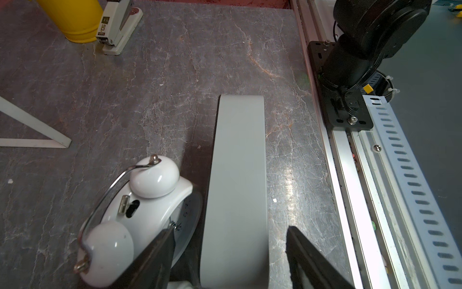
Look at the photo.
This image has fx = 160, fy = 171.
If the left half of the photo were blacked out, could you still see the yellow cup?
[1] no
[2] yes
1
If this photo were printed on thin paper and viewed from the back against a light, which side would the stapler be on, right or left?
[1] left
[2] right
2
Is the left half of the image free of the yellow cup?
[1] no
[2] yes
1
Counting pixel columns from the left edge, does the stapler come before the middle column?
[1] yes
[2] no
1
